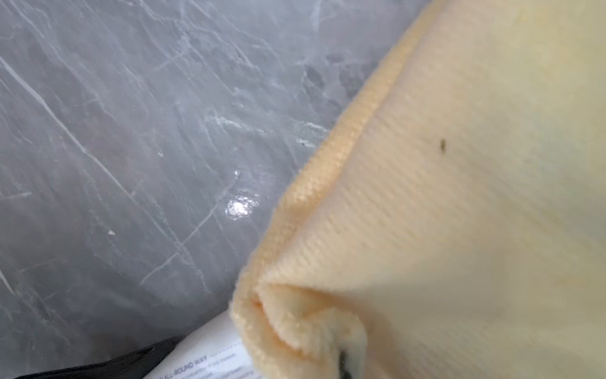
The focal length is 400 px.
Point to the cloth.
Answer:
[602, 218]

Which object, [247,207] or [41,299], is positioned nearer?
[247,207]

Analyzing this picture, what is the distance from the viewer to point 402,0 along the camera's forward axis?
0.348 ft

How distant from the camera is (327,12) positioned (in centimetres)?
11.5

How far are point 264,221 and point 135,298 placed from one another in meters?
0.08

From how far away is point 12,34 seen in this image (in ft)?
0.54

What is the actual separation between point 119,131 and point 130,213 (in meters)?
0.03

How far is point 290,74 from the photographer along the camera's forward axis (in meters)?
0.12

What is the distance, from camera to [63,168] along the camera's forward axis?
6.99 inches

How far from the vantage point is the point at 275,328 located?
3.53 inches

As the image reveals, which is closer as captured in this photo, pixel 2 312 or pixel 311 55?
pixel 311 55

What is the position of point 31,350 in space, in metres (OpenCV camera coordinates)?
(-0.147, 0.081, 0.232)

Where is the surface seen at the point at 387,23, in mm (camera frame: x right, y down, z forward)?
(24, -44, 109)

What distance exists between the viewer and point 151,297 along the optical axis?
182 millimetres

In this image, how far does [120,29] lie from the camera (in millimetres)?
144

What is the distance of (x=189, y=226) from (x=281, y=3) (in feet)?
0.28

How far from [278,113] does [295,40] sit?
0.074ft

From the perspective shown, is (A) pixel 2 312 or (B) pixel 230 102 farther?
(A) pixel 2 312
